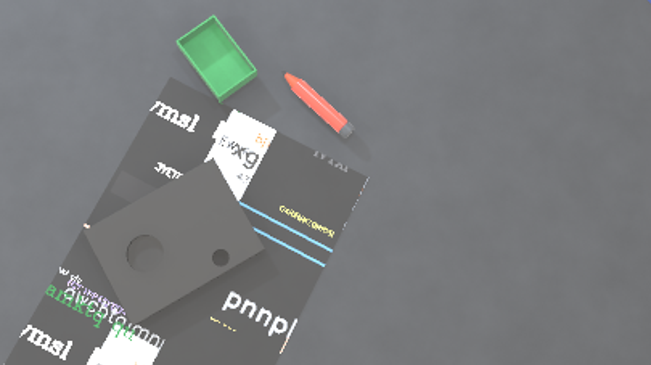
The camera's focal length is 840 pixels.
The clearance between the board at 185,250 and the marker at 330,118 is 0.13 meters.
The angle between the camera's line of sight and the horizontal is 80 deg.
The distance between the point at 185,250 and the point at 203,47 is 0.26 meters.
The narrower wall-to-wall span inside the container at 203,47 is 0.06 meters.
